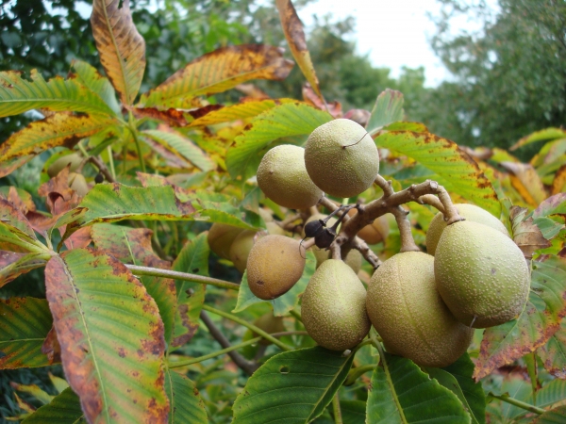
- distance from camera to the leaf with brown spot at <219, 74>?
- 44.5 cm
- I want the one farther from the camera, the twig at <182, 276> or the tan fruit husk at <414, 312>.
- The twig
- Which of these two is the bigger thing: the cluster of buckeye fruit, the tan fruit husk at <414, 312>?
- The cluster of buckeye fruit
